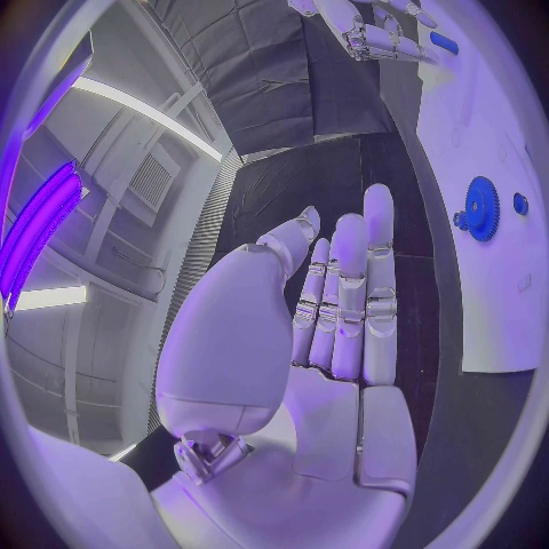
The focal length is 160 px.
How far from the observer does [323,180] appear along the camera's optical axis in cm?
90.0

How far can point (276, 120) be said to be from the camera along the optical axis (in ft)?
3.142

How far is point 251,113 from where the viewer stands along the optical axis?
36.44 inches

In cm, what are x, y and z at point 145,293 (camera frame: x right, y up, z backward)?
(-139.1, -14.5, -129.2)

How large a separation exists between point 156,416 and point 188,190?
1950mm

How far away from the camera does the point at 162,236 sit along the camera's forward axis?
1.487 m

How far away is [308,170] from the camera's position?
0.970m

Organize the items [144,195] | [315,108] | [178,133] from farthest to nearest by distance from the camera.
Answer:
1. [144,195]
2. [178,133]
3. [315,108]

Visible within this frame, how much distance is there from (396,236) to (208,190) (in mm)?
1692

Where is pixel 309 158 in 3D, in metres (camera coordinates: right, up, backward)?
(0.232, 0.693, -1.006)

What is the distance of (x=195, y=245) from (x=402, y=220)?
1496 millimetres

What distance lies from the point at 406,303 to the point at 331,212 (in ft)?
1.806

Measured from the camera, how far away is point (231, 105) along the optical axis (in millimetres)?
867

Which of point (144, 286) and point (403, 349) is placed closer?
point (403, 349)

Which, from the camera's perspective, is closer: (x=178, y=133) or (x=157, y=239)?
(x=178, y=133)

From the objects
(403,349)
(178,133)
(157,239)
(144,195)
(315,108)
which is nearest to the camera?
(403,349)

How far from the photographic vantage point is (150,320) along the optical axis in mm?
1165

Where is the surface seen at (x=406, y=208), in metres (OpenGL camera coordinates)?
(0.703, 0.295, -0.646)

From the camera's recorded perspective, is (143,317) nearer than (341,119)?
No

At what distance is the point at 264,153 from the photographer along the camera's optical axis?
1286 mm

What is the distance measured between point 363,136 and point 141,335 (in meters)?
2.373

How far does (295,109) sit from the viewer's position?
863 millimetres

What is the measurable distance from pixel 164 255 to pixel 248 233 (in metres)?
1.078
